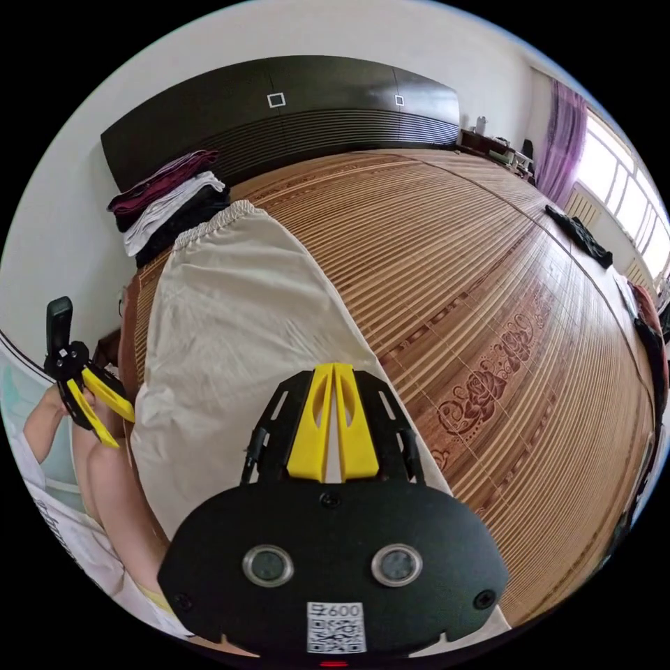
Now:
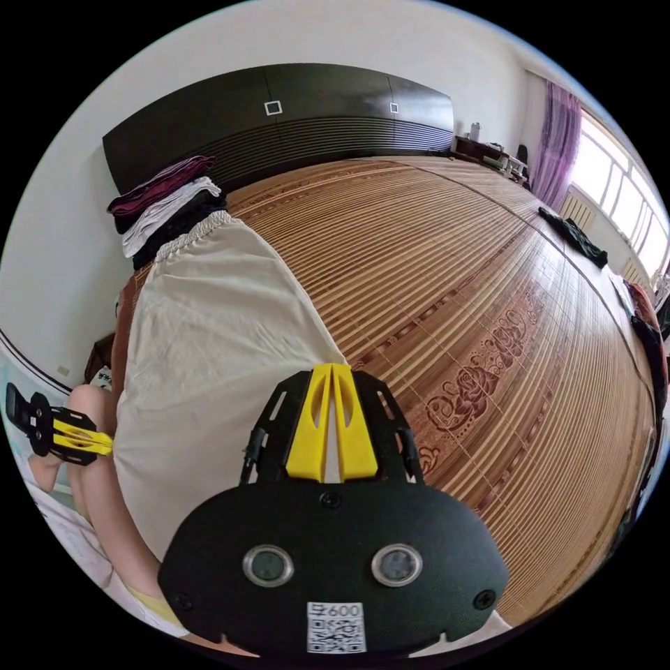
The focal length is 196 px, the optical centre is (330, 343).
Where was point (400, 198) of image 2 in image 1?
[408, 194]
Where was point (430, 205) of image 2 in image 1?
[439, 202]
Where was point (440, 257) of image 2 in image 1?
[450, 258]
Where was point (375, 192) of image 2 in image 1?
[384, 188]
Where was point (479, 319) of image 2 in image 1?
[489, 323]
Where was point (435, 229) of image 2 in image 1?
[445, 229]
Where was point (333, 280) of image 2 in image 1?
[345, 281]
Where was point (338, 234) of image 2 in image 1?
[349, 232]
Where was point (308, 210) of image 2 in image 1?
[315, 206]
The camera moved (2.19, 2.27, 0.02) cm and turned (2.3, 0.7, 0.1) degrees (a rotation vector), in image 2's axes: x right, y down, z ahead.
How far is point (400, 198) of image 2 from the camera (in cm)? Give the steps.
In image 1: (408, 194)
Lens distortion: too large to triangulate
Depth: about 67.4 cm
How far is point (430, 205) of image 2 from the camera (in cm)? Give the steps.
In image 1: (439, 202)
Lens distortion: too large to triangulate
Depth: about 64.2 cm
